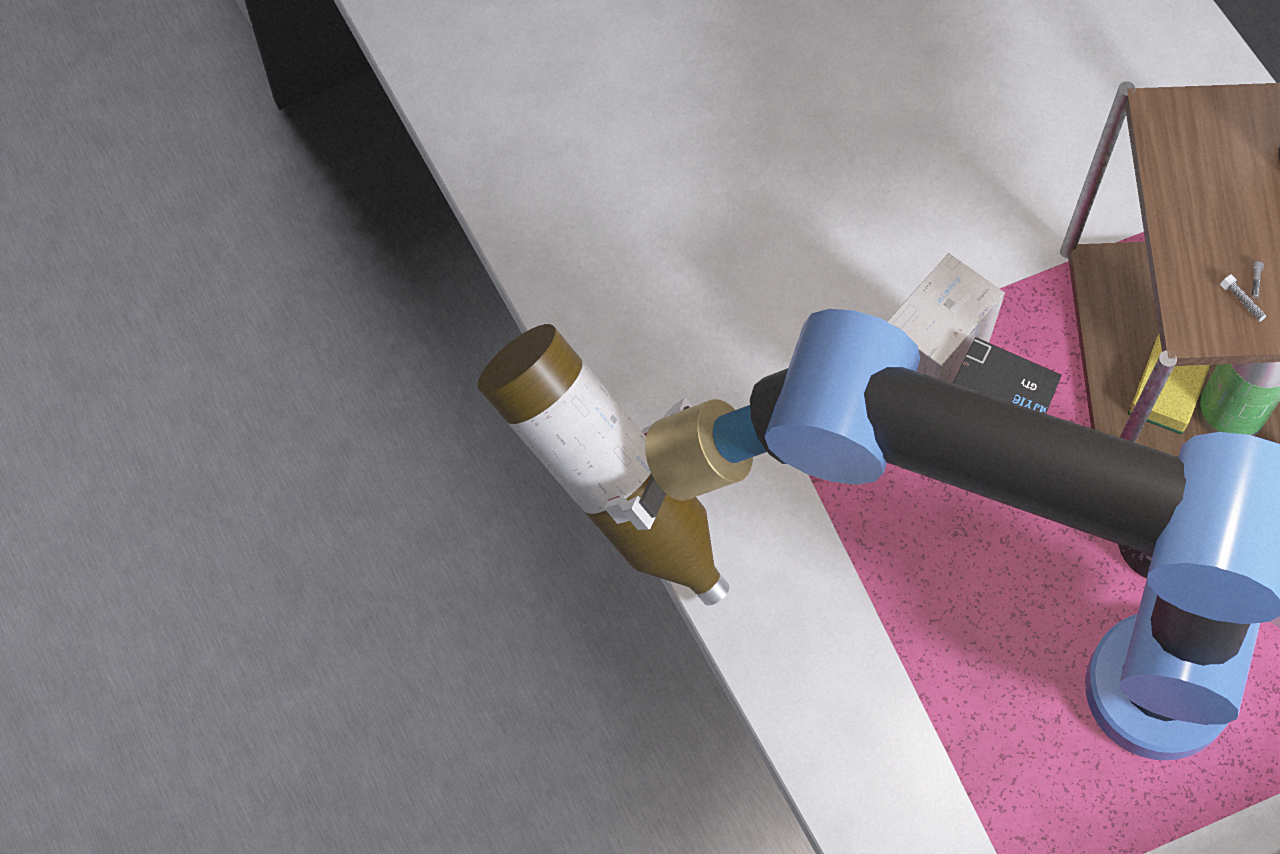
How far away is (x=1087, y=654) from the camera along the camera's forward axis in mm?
2055

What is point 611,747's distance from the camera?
2.94 metres

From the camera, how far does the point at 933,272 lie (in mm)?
2042

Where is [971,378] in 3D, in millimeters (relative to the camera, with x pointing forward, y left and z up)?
(1979, -301, 44)

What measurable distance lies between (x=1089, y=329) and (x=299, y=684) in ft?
4.26

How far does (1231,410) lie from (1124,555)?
0.17 metres

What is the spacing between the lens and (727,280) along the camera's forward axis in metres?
2.22

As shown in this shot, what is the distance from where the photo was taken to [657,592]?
3.03 m

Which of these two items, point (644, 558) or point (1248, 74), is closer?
point (644, 558)

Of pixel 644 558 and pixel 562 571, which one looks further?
pixel 562 571

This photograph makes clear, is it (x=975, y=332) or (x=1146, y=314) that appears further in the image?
(x=1146, y=314)

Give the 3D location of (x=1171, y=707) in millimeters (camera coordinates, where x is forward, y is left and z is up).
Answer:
(1905, -465, -246)

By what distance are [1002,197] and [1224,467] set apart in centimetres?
66.5

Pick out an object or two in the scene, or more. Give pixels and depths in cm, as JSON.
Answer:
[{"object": "bolt", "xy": [1242, 297], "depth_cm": 185.1}]

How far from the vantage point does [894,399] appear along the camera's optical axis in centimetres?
178.5

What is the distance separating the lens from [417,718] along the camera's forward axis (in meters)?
2.96

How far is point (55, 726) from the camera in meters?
2.96

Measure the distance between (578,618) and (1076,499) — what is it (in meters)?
1.39
